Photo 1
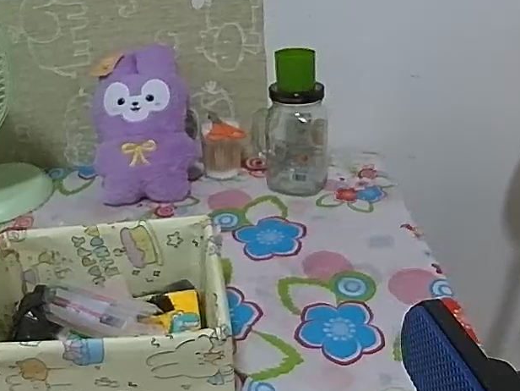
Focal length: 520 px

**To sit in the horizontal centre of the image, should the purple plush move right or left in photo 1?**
Right

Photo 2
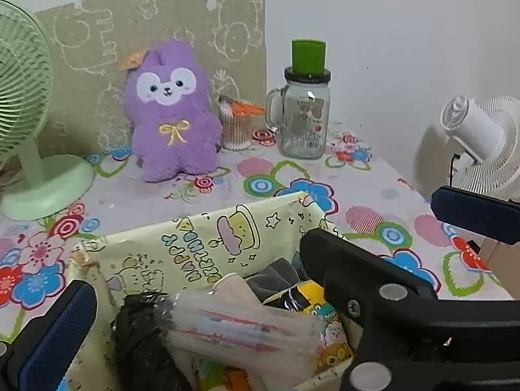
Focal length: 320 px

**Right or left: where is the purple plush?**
Left

